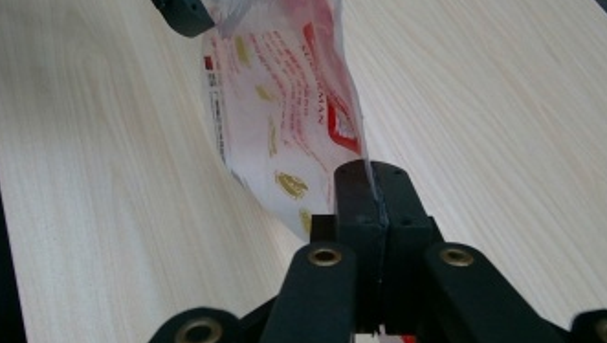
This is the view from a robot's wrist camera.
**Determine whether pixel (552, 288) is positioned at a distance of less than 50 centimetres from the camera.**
Yes

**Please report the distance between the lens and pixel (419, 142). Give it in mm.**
325 millimetres

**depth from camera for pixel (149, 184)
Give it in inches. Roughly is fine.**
11 inches

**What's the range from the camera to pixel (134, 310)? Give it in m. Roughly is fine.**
0.25 metres

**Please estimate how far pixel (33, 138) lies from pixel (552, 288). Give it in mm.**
391 millimetres

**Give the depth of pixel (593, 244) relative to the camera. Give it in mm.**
301 millimetres

